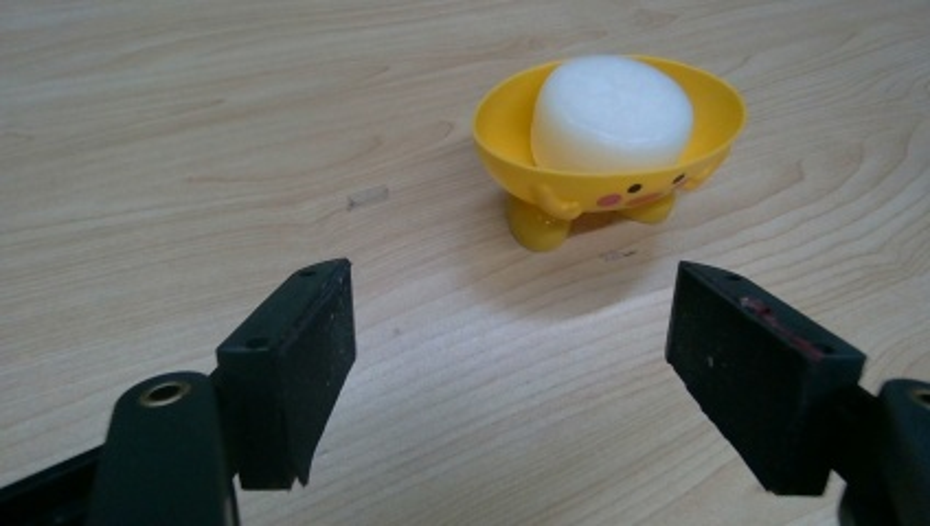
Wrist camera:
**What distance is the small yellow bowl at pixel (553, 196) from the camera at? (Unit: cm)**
18.8 cm.

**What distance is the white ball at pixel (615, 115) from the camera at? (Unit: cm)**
18.6 cm.

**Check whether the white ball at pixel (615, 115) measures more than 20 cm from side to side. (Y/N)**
N.

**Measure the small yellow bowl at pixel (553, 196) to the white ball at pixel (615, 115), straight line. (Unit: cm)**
4.0 cm.

